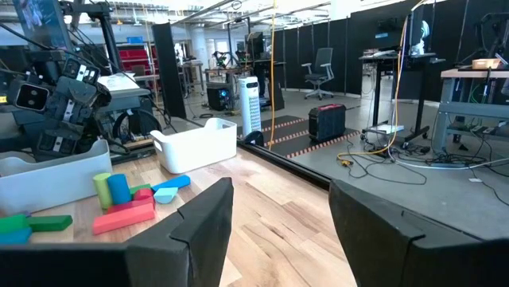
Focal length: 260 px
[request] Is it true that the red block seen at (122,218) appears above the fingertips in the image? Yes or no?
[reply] no
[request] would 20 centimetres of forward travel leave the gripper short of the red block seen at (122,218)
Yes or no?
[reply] yes
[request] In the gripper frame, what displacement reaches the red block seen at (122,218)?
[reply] left: 9.1 inches; down: 8.0 inches; forward: 9.9 inches
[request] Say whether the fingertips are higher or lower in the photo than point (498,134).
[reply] lower
